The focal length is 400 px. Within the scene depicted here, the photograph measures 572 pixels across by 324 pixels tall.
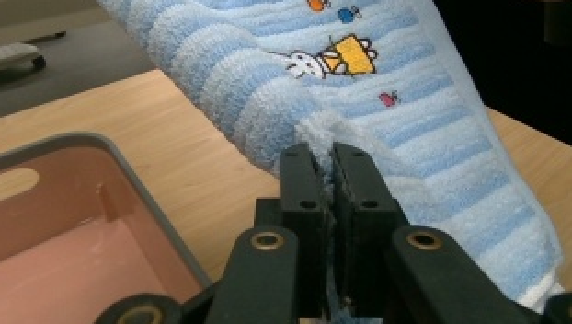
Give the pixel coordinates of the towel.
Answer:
[368,72]

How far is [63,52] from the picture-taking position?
1.82m

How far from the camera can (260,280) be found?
0.06m

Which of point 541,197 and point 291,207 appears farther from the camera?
point 541,197

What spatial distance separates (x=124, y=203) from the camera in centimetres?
31.2

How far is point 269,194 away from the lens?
37.9 centimetres

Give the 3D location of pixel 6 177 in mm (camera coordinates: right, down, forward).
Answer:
(-277, 15, 389)

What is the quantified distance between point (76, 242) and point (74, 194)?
4.0 centimetres

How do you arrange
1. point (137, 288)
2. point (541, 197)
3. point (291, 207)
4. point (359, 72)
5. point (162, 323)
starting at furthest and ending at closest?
point (541, 197) → point (137, 288) → point (359, 72) → point (291, 207) → point (162, 323)

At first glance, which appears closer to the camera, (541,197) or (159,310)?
(159,310)

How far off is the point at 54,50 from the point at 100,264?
6.182 ft

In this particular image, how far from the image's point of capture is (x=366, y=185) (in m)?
0.09

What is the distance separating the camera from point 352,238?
0.08 m

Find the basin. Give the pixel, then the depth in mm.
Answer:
(26,284), 298 mm

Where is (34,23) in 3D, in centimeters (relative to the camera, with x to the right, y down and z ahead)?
(-80.3, -44.3, 124.4)

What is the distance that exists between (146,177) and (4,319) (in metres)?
0.16

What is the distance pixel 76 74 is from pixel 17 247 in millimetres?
1585

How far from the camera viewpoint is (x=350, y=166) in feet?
0.31

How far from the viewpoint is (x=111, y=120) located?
0.47 m
